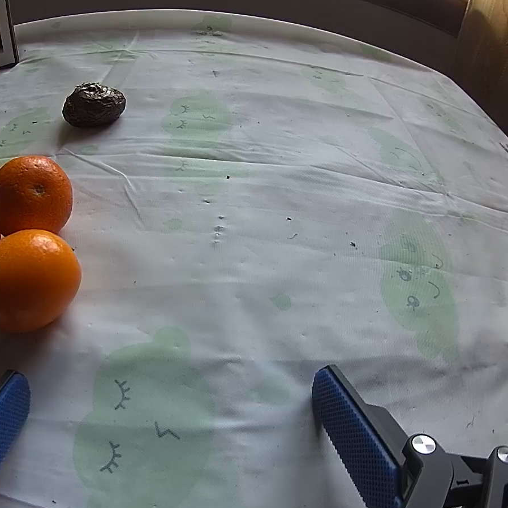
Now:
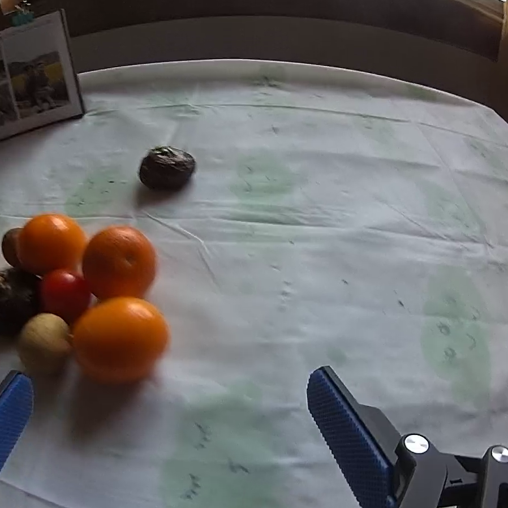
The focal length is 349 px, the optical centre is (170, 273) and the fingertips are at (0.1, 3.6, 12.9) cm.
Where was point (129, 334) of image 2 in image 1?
[33, 270]
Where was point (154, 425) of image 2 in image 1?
[65, 382]
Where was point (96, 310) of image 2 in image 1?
out of view
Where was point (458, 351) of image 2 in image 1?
[421, 300]
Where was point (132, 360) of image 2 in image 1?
[36, 302]
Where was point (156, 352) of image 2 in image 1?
[66, 292]
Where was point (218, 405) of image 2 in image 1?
[140, 356]
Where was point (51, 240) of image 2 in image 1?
out of view
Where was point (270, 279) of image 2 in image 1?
[203, 214]
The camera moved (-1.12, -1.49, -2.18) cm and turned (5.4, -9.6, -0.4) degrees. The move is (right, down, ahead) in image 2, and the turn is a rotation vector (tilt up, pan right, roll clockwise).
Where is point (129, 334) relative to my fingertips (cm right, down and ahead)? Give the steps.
Same point in image 1: (33, 270)
Lens distortion: too large to triangulate
Depth ≈ 13.5 cm
Right of the camera = (x - centre x) × depth / focal length = (129 - 170) × 13.5 / 349 = -1.6 cm
Down from the camera = (y - centre y) × depth / focal length = (334 - 273) × 13.5 / 349 = 2.4 cm
From the fingertips = (right, down, depth) - fingertips = (-1.6, 2.4, 13.5) - (0.1, 3.6, 12.9) = (-1.7, -1.2, 0.6) cm
Would the fingertips close on that exact spot? maybe
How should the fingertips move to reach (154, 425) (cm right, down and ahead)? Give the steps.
Same point in image 1: (65, 382)
Lens distortion: too large to triangulate
Depth ≈ 13.6 cm
Right of the camera ≈ -0.6 cm
Down from the camera ≈ 6.4 cm
From the fingertips = (right, down, depth) - fingertips = (-0.6, 6.4, 13.6) - (0.1, 3.6, 12.9) = (-0.7, 2.8, 0.7) cm
Would the fingertips close on that exact spot? no
